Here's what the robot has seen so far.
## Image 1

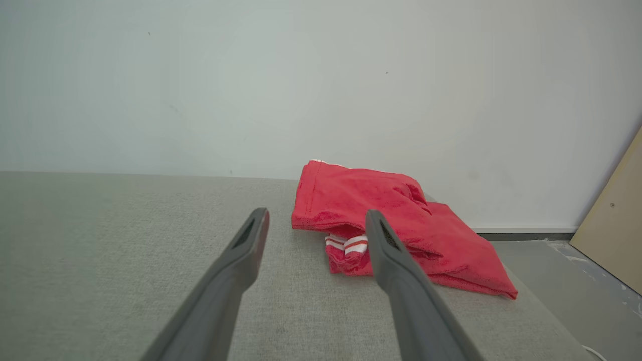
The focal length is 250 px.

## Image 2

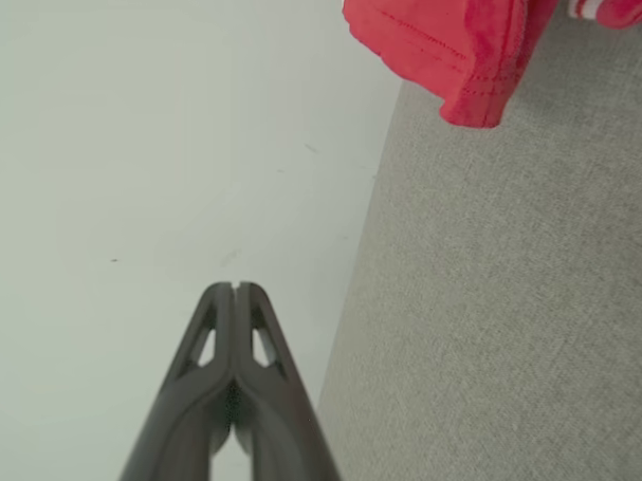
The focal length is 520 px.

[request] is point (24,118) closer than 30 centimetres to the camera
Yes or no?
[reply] No
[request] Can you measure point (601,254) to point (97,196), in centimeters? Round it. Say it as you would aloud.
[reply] Forty-six centimetres
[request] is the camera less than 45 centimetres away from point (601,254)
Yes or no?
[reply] Yes
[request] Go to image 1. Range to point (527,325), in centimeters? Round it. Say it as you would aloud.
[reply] Twenty-three centimetres
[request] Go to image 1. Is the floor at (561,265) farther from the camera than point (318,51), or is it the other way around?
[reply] The floor at (561,265)
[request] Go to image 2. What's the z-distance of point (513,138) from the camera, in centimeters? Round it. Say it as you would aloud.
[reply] Twenty-five centimetres
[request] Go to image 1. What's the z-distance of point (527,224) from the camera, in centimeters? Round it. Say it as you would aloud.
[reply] Eighty-nine centimetres
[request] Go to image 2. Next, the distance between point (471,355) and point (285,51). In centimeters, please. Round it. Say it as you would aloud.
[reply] Thirty-five centimetres
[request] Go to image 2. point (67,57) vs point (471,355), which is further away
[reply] Point (67,57)
